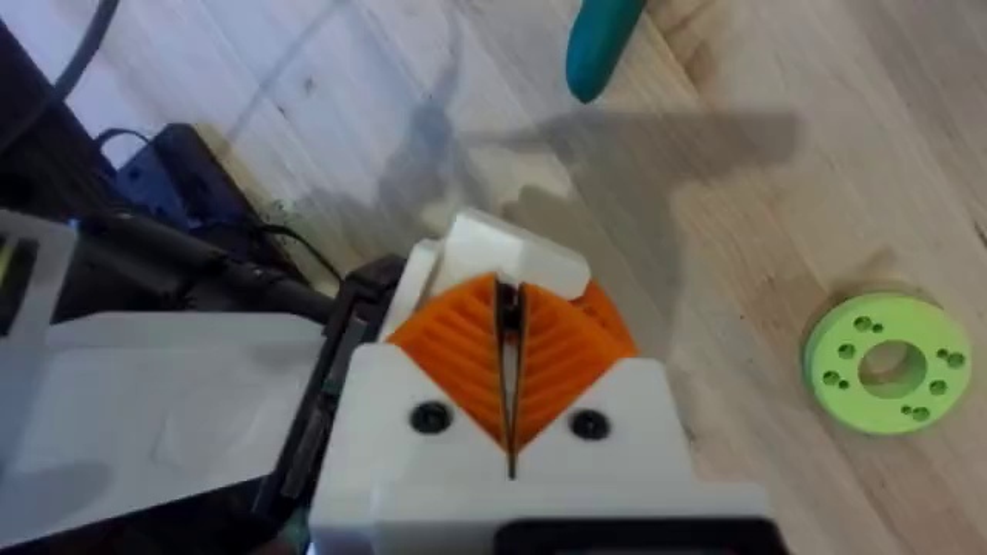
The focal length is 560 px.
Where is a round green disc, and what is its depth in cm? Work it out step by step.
Location: (892, 403)
Edges: (887, 293), (887, 433)
Apparent span = 433 − 293 = 140 px
Actual span ≈ 8.9 cm
Distance from the camera = focal length × actual span / apparent span = 560 × 8.9 / 140 = 35.6 cm
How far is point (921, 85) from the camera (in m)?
0.33
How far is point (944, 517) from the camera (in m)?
0.37
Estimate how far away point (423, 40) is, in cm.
35.9
